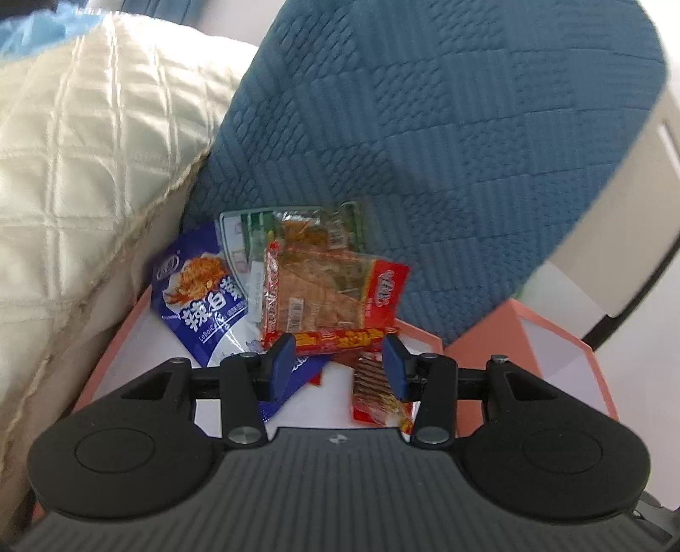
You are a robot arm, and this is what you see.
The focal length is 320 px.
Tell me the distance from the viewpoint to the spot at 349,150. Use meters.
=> 0.255 meters
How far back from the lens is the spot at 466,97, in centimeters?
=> 20.5 centimeters
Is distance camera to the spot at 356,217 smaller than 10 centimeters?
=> no
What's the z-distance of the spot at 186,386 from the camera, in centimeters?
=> 7.9 centimeters
